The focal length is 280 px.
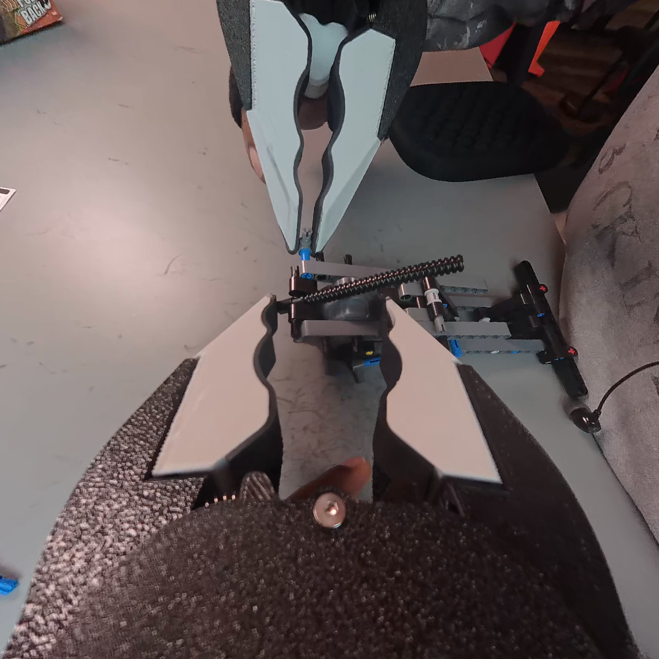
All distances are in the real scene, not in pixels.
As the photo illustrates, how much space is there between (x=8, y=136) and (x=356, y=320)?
333 millimetres

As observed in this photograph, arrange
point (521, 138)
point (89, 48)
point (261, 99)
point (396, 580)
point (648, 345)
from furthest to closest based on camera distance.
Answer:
point (89, 48)
point (521, 138)
point (648, 345)
point (261, 99)
point (396, 580)

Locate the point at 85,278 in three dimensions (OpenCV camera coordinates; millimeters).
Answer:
(-163, -34, 189)

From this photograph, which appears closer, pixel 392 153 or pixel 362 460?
pixel 362 460

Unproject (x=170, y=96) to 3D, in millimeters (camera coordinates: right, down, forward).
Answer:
(-155, -229, 275)

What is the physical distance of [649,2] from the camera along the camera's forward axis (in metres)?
1.972

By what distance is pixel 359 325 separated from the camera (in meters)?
0.139

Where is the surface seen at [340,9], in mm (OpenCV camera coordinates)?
(5, -147, 128)

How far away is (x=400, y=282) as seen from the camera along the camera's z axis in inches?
4.93

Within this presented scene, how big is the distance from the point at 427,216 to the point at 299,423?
0.658ft

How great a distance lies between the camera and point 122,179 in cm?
22.7

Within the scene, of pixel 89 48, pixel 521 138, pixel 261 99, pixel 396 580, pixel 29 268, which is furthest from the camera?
pixel 89 48

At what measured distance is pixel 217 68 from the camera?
0.988 feet

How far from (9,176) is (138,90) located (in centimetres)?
14.2

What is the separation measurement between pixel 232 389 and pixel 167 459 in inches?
0.91

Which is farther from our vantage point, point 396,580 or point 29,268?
point 29,268

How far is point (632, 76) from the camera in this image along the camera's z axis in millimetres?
1006

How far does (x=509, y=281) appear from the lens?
0.225m

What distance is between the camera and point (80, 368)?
16.6cm

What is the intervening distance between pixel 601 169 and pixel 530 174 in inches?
3.73

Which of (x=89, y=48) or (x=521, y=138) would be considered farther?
(x=89, y=48)

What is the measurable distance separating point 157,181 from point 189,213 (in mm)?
43

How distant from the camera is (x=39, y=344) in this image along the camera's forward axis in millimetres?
169
